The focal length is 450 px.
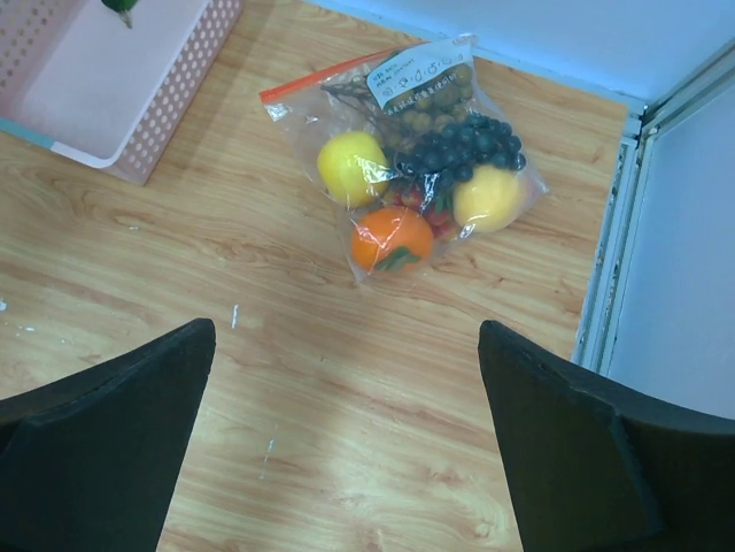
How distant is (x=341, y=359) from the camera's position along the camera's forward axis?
19.48 inches

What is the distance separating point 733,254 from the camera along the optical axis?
1.363ft

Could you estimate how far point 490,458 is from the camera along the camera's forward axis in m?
0.48

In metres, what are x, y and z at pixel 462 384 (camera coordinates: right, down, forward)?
(0.109, 0.124, 0.496)

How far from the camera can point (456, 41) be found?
1.594ft

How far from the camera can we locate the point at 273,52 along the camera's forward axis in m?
0.56

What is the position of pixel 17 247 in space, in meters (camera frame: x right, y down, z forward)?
(-0.391, -0.028, 0.499)

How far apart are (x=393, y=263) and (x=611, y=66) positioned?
0.39 metres

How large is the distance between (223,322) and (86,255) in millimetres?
174

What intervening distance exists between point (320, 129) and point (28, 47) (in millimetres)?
357

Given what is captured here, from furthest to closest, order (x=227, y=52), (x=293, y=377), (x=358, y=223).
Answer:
(x=227, y=52)
(x=293, y=377)
(x=358, y=223)

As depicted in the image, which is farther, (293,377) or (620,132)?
(620,132)

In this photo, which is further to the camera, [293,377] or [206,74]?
[206,74]

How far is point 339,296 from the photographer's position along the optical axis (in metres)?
0.51

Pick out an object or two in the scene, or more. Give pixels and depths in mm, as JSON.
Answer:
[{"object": "bag", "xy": [419, 85], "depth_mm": 469}]

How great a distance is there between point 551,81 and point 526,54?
0.156ft

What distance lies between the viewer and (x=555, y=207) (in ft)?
1.78

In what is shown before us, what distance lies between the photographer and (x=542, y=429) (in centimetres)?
9.9
